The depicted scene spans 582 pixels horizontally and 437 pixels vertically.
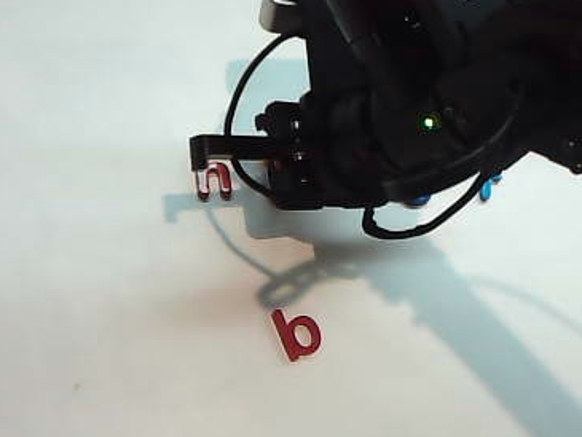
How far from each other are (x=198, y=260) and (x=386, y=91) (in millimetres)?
197

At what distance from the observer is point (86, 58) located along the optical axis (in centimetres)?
49.3

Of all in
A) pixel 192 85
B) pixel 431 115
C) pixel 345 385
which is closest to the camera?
pixel 431 115

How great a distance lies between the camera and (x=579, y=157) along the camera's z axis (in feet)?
0.79

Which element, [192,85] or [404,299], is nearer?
[404,299]

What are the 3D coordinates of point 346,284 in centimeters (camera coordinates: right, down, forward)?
(3.6, 4.2, 46.5)

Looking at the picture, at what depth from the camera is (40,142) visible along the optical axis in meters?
0.46

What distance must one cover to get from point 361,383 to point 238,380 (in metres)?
0.07

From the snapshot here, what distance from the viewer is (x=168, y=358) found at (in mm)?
426

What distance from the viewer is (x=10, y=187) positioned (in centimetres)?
44.8

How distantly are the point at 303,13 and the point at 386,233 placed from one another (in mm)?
135

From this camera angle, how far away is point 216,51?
0.52m

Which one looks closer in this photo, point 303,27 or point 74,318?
point 303,27

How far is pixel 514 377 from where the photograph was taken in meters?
0.46

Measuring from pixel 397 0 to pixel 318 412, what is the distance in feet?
0.82

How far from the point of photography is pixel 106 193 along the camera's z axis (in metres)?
0.46

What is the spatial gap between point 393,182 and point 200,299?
0.16 meters

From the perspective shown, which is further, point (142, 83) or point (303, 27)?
point (142, 83)

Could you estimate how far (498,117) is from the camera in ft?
0.82

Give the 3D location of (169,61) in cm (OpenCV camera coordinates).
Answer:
(-8.2, -10.7, 50.5)

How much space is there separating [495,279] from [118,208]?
0.819 ft

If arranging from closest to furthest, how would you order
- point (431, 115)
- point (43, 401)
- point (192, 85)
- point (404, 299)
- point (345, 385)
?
point (431, 115) < point (43, 401) < point (345, 385) < point (404, 299) < point (192, 85)

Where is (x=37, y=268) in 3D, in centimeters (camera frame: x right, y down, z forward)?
(-14.0, 2.8, 43.2)
